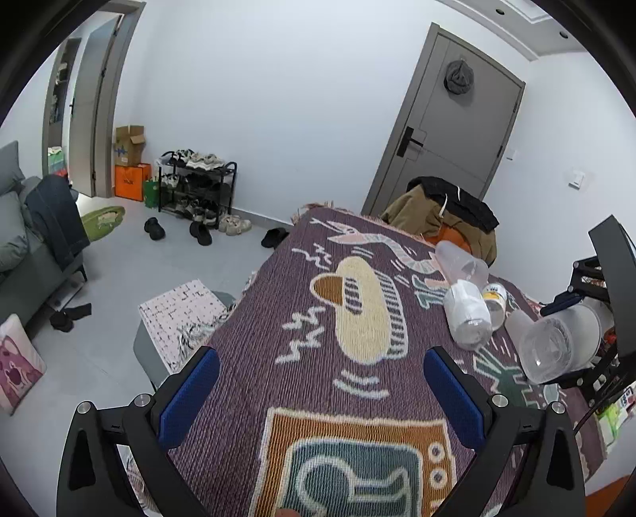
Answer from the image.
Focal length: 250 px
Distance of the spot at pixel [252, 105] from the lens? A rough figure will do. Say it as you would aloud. One hundred forty-one centimetres
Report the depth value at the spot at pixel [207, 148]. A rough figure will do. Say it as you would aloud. One hundred sixty-one centimetres
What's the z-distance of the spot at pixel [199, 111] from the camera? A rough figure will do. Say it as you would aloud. One hundred forty-three centimetres
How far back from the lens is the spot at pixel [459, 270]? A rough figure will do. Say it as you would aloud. Forty-three centimetres
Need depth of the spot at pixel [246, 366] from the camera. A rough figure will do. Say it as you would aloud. Twenty-one centimetres
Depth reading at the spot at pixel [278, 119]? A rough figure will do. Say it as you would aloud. One hundred forty-seven centimetres
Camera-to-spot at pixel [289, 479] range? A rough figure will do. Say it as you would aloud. Fourteen centimetres
